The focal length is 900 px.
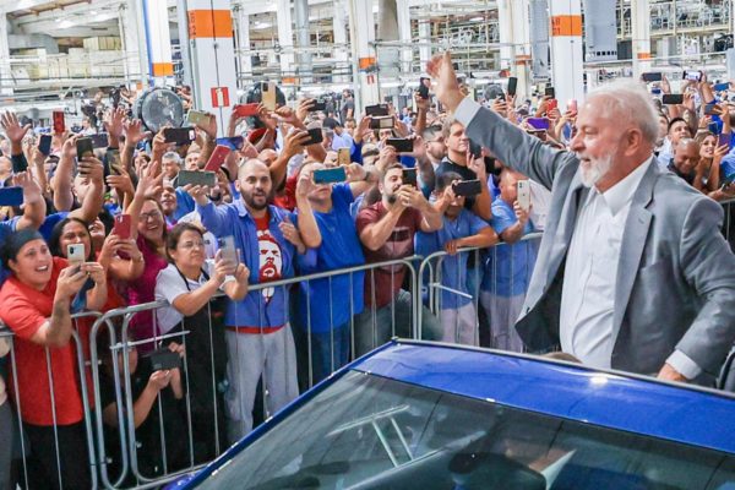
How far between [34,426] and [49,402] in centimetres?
15

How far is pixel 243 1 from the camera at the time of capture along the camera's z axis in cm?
2984

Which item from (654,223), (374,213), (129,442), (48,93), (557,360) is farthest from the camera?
(48,93)

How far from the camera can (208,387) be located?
4.79 metres

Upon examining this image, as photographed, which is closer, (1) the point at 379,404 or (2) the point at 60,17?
(1) the point at 379,404

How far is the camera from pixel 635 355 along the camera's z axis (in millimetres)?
3035

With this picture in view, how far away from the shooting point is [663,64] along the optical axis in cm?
2847

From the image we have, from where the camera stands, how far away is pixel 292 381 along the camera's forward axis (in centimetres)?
505

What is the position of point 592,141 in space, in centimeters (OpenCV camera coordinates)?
(75, -34, 299)

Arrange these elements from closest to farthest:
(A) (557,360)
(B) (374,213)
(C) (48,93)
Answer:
(A) (557,360) < (B) (374,213) < (C) (48,93)

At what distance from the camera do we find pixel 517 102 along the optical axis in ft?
61.6

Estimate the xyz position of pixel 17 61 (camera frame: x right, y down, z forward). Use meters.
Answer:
(-9.83, -5.15, 25.31)

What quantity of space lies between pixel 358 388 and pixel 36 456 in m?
2.50

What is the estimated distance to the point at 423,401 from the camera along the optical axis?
2303mm

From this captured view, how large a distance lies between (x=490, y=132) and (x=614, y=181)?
64 centimetres

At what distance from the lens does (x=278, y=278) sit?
16.4 ft

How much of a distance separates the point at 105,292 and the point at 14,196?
2.11 ft

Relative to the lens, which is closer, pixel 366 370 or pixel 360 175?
pixel 366 370

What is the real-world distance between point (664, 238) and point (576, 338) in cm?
48

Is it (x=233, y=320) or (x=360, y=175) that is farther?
(x=360, y=175)

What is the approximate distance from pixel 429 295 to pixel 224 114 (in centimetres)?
531

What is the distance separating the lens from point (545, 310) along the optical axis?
3.31 meters

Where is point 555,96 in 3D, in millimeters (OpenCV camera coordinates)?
(3064, -2425, 14672)
